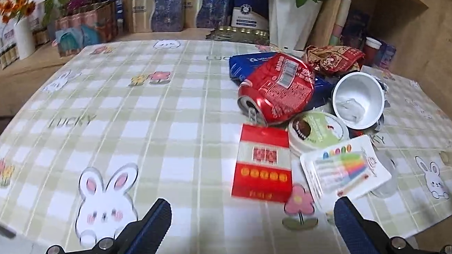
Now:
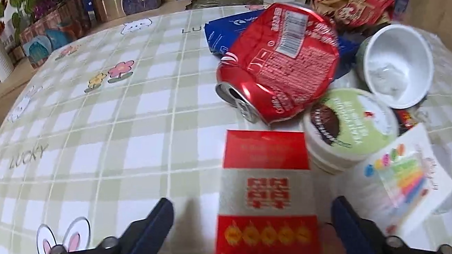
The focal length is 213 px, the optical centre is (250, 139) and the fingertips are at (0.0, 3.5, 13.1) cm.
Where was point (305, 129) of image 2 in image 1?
[289, 130]
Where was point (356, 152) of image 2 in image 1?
[318, 145]
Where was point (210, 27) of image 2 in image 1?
[233, 60]
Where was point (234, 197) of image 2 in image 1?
[246, 155]
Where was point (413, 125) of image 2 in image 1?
[360, 135]
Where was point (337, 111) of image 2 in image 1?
[310, 123]
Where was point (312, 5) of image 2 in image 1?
[305, 53]
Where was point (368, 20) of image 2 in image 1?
[342, 68]
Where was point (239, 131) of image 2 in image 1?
[250, 125]
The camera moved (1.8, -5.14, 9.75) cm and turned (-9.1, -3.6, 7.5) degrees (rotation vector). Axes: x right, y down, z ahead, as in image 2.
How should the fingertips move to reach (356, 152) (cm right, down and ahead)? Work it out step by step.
In image 1: (318, 145)
Lens distortion: significant, but it mostly cancels in the depth
Corrected for the turn = (318, 145) rotated by (9.1, 3.6, -7.5) degrees = (332, 101)
Disparity in y = 101 - 152 = -51 px
Pixels from centre = 101 - 139 = -38 px
Depth = (focal length × move down - pixels from centre × move ahead) / disparity = (213 × (-5.14) - (-38) × 9.75) / (-51) = (-1094.82 - (-370.5)) / (-51) = -724.32 / (-51) = 14.2 cm
Right of the camera ≈ 7.7 cm
Down from the camera ≈ 0.9 cm
From the fingertips = (right, down, depth) - fingertips = (7.7, 0.9, 14.2) - (0.0, 3.5, 13.1) = (7.7, -2.6, 1.1) cm
Between the fingers? no
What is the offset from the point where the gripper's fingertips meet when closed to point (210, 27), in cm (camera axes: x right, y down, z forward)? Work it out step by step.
In image 1: (233, 60)
Lens distortion: too large to triangulate
Estimated depth ≈ 22.5 cm
Right of the camera ≈ -4.9 cm
Down from the camera ≈ -13.3 cm
From the fingertips = (right, down, depth) - fingertips = (-4.9, -13.3, 22.5) - (0.0, 3.5, 13.1) = (-4.9, -16.8, 9.4) cm
Between the fingers? no
